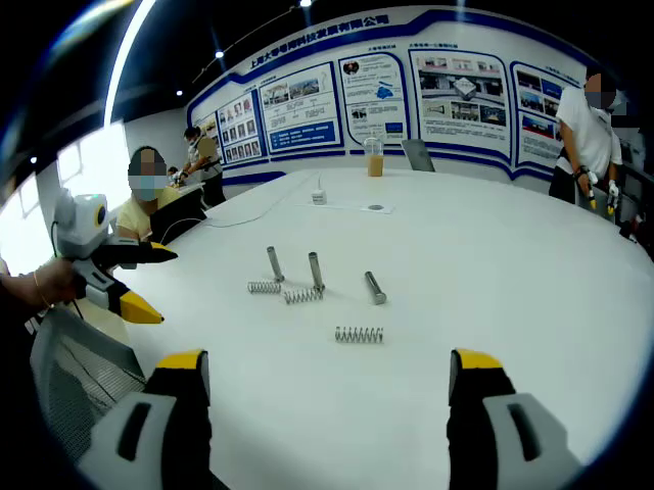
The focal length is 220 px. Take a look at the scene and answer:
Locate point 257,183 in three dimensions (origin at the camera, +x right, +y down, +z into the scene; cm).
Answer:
(-123.0, -115.5, 331.2)

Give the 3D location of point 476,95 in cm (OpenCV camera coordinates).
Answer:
(134.1, -144.5, 122.3)

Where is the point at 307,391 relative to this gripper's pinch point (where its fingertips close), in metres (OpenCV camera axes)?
(-0.026, 0.070, 0.047)

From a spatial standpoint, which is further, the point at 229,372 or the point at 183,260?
the point at 183,260

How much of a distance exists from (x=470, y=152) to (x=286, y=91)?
225.8cm

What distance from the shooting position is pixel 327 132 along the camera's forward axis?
88.51 inches

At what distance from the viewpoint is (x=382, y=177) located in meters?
0.869

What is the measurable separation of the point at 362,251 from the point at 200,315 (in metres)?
0.288

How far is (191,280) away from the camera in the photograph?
1.172 feet

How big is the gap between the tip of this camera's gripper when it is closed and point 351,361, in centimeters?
8.8

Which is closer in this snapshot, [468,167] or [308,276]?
[308,276]

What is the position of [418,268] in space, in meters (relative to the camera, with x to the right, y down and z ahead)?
(0.135, 0.026, 0.312)

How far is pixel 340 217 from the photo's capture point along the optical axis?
0.521 meters

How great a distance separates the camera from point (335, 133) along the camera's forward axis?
2.207 m

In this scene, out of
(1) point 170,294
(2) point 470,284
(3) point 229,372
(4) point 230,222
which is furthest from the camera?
(4) point 230,222

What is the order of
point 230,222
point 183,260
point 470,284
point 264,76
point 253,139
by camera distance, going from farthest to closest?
point 253,139 → point 264,76 → point 230,222 → point 183,260 → point 470,284

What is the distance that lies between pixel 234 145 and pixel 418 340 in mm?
3849

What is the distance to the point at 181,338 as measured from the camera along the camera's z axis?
0.232 m

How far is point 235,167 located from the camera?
10.982 feet

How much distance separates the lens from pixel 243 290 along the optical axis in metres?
0.318

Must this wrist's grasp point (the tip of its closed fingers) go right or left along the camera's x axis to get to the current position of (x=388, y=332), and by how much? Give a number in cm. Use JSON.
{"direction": "right", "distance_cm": 6.1}

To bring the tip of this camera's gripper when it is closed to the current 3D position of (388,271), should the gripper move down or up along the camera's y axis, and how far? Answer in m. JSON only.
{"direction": "up", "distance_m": 0.033}

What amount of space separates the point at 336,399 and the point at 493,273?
0.295m

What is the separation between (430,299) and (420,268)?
6.8 cm

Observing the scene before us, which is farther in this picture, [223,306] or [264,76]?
[264,76]

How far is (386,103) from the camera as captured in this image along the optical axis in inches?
68.28

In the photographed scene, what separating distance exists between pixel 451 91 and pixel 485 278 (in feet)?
6.793
